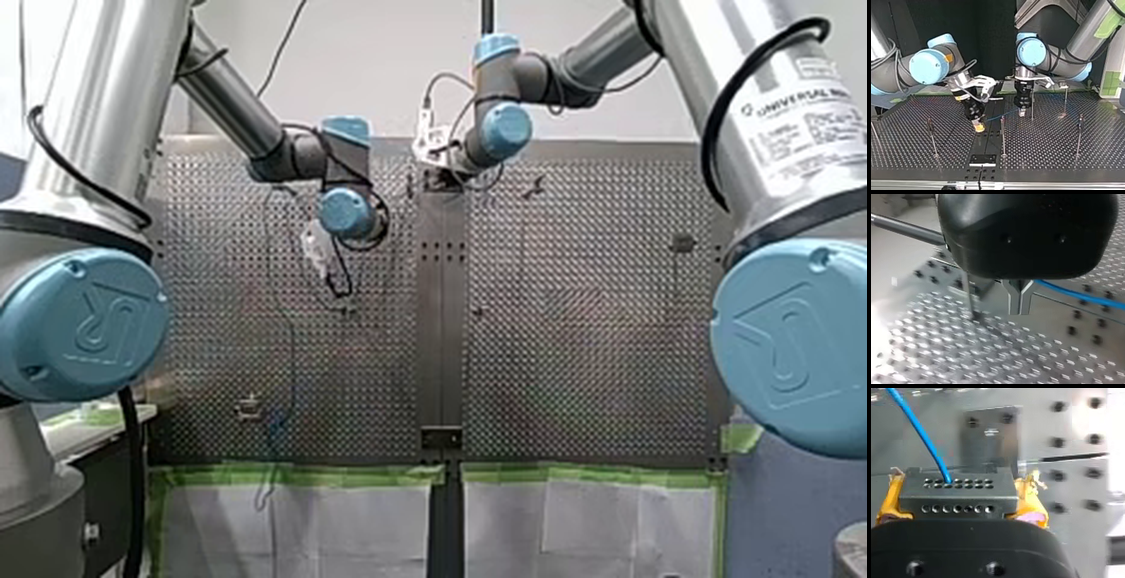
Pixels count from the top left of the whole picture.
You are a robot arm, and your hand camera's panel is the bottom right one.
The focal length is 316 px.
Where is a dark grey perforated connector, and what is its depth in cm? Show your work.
Position in the image: (956, 489)
Endpoints: (901, 491), (1015, 491)
Size in the image = 1015 - 901 = 114 px
Real size ~ 4.2 cm
Depth = focal length * real size / size in the image = 316 * 4.2 / 114 = 11.6 cm
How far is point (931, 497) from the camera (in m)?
0.113
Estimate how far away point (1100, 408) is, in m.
0.270
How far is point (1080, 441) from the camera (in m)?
0.277
